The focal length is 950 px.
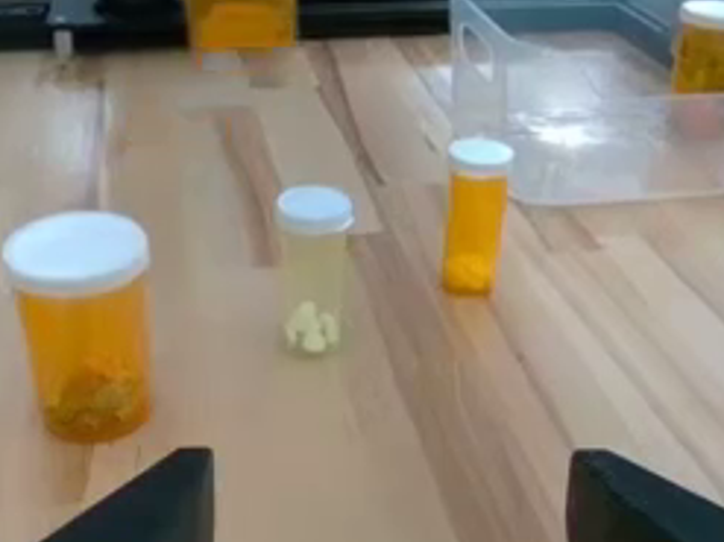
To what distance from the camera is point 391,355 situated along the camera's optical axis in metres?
0.372

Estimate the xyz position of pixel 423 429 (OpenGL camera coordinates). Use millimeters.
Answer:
(21, -56, -336)

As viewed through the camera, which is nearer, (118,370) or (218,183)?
(118,370)

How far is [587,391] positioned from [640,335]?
0.157 feet

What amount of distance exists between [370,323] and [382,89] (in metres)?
0.285

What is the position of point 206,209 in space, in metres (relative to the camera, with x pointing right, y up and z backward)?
(-0.078, 0.031, -0.476)

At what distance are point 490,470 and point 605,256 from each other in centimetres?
16.7

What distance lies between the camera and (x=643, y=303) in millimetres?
415

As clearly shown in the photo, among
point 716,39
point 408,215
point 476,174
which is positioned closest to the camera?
point 476,174

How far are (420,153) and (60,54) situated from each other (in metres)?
0.294

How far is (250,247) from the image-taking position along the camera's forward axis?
0.444m

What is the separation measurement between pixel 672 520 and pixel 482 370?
11.13 inches

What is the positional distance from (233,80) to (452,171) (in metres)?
0.299

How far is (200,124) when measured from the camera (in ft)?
1.894

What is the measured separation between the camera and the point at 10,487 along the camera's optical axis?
300mm

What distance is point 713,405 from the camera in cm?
35.4

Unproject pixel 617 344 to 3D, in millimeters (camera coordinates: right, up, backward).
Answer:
(102, -30, -387)

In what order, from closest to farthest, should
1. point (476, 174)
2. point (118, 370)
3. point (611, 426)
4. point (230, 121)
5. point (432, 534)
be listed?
point (432, 534), point (118, 370), point (611, 426), point (476, 174), point (230, 121)

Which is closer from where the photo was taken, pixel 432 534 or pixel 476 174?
pixel 432 534

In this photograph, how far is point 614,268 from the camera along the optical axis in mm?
440

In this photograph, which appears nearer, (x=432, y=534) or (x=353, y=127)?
(x=432, y=534)

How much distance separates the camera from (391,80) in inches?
25.90

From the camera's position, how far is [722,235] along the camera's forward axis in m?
0.473
